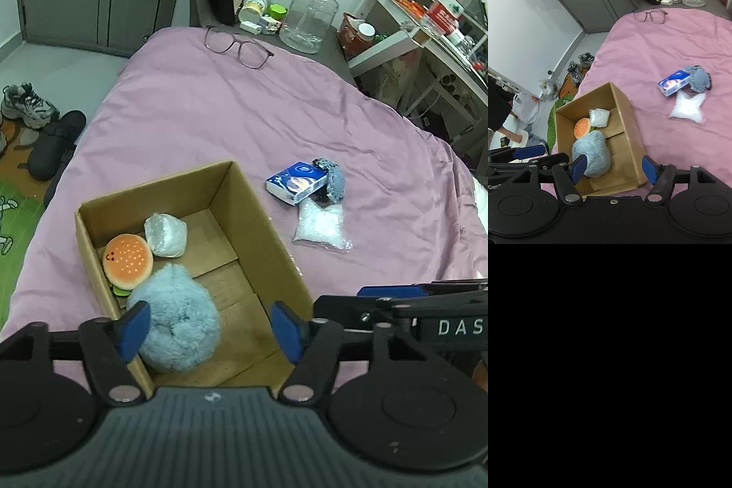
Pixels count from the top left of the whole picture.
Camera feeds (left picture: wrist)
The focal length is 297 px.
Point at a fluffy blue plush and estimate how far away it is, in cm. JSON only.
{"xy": [175, 325], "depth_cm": 24.1}
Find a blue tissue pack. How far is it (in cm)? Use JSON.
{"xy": [297, 181], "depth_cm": 37.2}
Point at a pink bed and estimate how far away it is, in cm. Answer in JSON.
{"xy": [199, 122], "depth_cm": 41.1}
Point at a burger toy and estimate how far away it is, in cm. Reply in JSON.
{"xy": [127, 261], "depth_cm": 27.2}
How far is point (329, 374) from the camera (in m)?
0.063
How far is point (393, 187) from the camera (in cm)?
46.2
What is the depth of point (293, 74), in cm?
51.3
